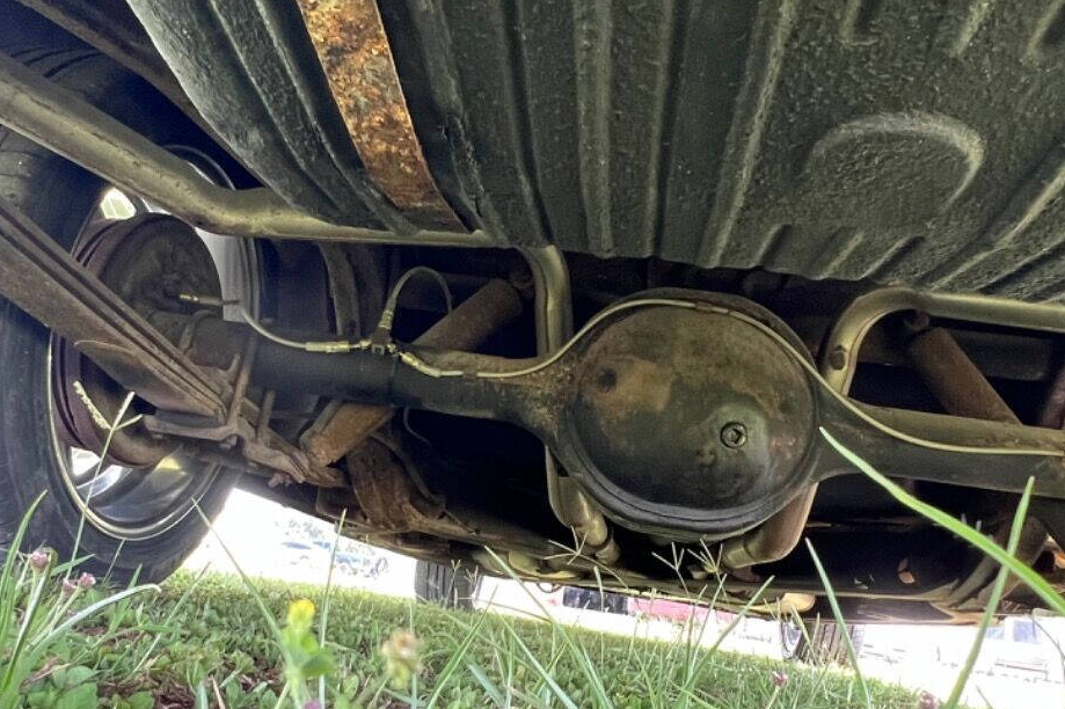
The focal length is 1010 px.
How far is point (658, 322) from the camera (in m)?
0.950
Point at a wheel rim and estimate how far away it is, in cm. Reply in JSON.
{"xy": [176, 468], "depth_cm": 130.6}
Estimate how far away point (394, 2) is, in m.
0.544
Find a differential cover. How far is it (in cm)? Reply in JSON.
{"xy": [688, 417], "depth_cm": 92.3}
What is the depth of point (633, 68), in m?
0.558
